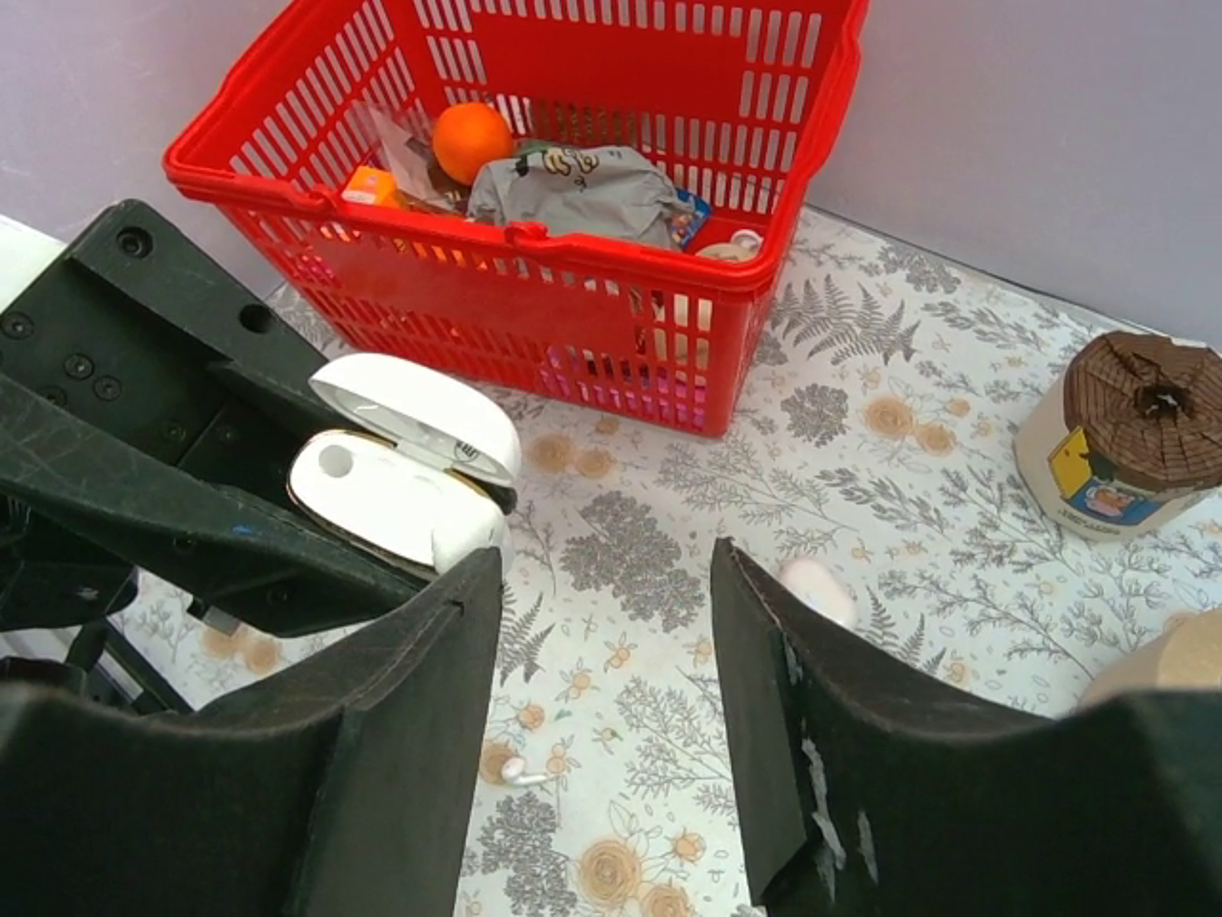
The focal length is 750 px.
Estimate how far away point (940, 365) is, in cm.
65.0
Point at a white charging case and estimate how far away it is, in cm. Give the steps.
Location: (396, 488)
Edges: (390, 561), (433, 371)
Size in the image = sqrt((433 - 390)^2 + (561 - 371)^2) = 195 px
Real size: about 4.4 cm
Depth = focal length * real size / size in the image = 750 * 4.4 / 195 = 16.9 cm
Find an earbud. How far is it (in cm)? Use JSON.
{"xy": [516, 774], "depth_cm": 52.8}
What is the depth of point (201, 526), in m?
0.171
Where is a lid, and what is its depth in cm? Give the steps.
Location: (440, 421)
Edges: (322, 367), (520, 458)
Size in the image = sqrt((520 - 322)^2 + (458 - 367)^2) = 218 px
Real size: about 5.0 cm
Depth = focal length * real size / size in the image = 750 * 5.0 / 218 = 17.2 cm
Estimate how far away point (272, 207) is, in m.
0.511
